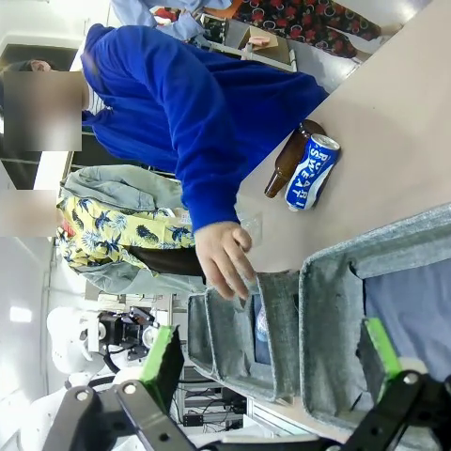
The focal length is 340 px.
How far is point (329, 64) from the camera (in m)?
1.908
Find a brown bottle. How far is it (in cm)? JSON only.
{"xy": [288, 159], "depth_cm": 61.8}
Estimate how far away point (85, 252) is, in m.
1.244
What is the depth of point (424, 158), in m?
0.383
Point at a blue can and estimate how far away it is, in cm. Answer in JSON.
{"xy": [322, 150], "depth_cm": 53.0}
